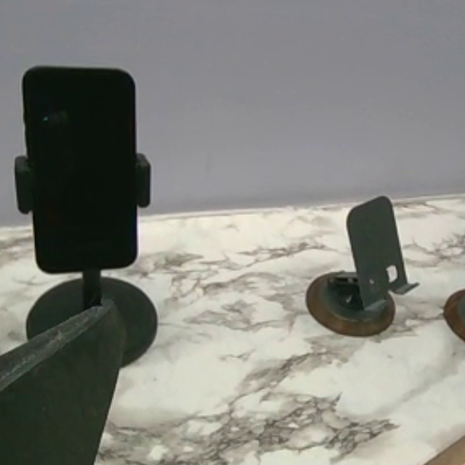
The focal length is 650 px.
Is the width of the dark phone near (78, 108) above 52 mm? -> Yep
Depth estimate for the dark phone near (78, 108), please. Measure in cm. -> 42 cm
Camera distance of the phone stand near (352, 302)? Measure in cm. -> 66 cm
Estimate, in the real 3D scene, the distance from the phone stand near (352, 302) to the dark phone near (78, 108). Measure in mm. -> 339 mm
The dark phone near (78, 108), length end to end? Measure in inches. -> 6 in
